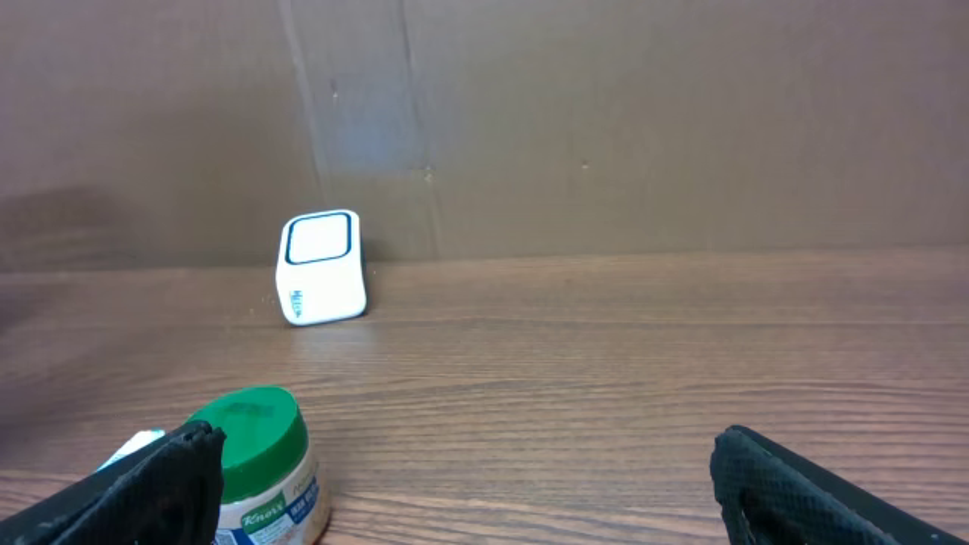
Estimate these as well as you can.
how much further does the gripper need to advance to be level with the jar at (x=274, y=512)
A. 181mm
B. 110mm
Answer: B
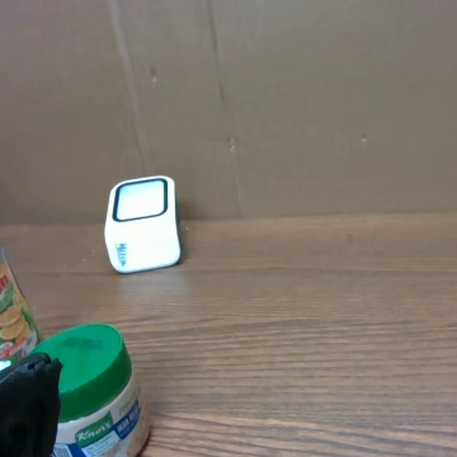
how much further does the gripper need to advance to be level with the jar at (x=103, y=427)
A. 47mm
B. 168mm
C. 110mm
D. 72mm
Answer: C
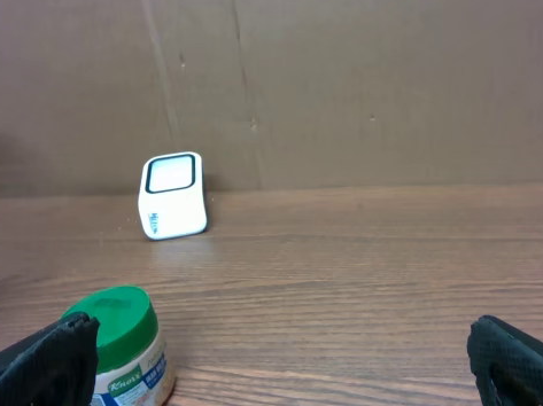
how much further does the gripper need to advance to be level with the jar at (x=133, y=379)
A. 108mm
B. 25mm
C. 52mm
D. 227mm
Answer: A
